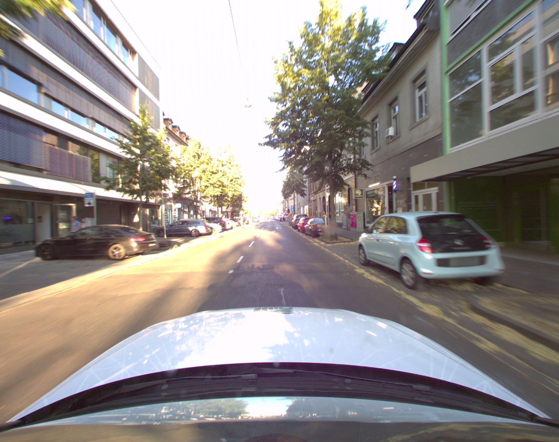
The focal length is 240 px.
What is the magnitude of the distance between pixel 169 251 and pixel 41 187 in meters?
7.69

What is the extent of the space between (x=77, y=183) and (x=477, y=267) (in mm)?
19348

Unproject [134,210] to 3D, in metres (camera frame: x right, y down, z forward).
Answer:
(-13.48, -0.92, 21.74)

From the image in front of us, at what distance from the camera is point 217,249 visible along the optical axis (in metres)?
11.9

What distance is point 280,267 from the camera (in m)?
7.32

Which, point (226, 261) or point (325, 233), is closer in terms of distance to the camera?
point (226, 261)

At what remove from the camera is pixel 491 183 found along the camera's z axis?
30.8 ft

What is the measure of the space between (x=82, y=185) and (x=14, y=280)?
1072cm

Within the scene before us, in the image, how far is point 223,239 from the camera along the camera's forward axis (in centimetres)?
1829

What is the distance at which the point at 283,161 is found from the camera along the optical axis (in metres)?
12.8

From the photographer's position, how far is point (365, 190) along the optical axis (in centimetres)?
1757

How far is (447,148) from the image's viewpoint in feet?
31.2

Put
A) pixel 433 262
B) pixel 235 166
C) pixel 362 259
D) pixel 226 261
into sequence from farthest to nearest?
pixel 235 166 → pixel 226 261 → pixel 362 259 → pixel 433 262

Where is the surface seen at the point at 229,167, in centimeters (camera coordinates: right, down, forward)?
(-731, -762, 3436)

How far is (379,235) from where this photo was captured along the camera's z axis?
6339 mm

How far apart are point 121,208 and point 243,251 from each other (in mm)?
15705

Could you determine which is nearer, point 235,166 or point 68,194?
point 68,194

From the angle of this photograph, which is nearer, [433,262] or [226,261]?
[433,262]

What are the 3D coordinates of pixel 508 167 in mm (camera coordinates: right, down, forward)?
(6446, -1500, 7044)

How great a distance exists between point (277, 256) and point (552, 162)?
28.9 ft

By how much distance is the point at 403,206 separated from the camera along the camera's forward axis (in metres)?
12.9

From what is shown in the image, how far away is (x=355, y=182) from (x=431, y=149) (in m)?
9.05

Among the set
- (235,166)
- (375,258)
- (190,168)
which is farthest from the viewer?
(235,166)
